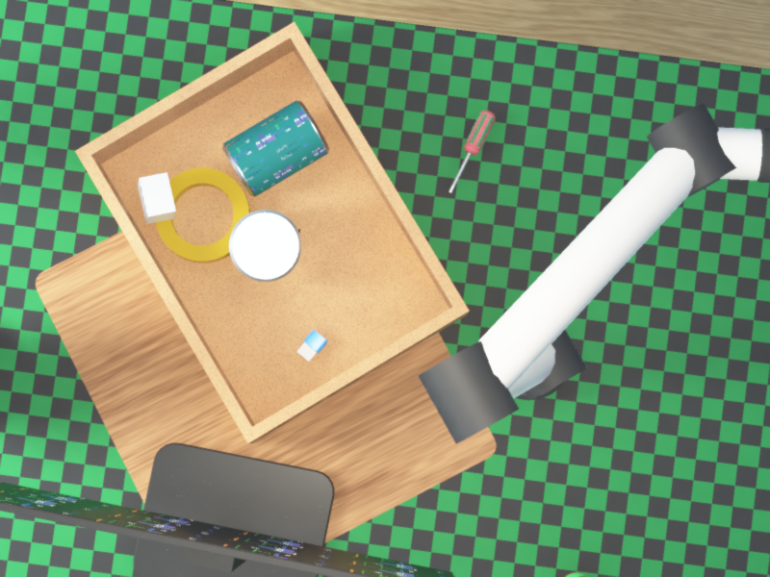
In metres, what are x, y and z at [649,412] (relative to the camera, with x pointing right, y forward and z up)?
(0.317, 2.212, -0.149)

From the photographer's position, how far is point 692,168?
6.482 ft

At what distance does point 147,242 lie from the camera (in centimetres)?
223.0

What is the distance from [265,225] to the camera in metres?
2.16

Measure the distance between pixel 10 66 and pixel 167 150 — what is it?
8.69 inches

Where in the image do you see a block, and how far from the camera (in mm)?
(156,198), 2161 mm

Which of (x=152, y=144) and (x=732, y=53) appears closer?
(x=152, y=144)

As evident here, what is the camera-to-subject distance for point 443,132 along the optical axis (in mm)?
2243

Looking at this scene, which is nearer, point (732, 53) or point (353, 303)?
point (353, 303)

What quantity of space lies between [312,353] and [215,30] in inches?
16.35

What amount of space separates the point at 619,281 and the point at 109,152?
633 mm

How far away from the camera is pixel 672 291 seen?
2225mm

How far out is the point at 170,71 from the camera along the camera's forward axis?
2251mm

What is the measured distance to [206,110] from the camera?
7.359 ft

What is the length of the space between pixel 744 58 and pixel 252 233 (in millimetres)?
1274

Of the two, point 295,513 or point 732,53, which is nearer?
point 295,513

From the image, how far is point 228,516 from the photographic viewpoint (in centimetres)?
219.4

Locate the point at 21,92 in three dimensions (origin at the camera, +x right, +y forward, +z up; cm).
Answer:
(-44.4, 224.9, 23.9)
